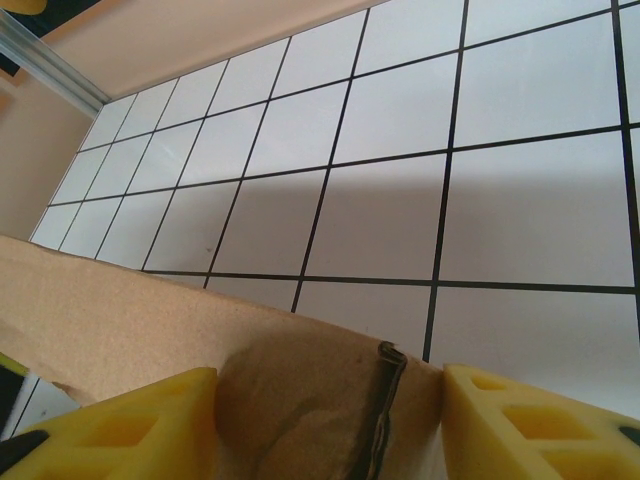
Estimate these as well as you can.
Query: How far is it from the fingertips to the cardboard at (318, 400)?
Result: 1.5 cm.
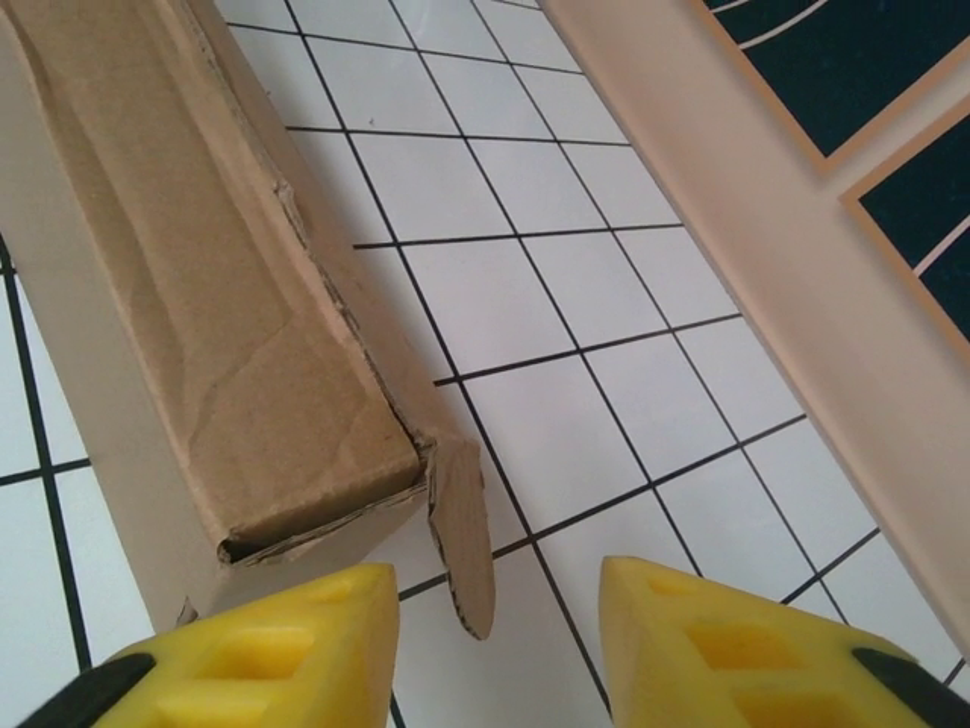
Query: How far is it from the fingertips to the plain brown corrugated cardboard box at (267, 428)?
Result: 6.0 cm.
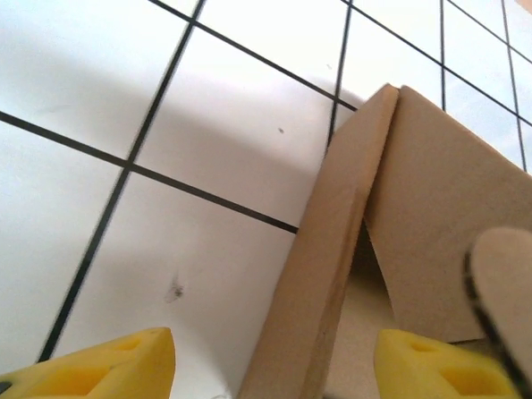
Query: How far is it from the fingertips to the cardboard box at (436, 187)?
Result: 8.1 cm.
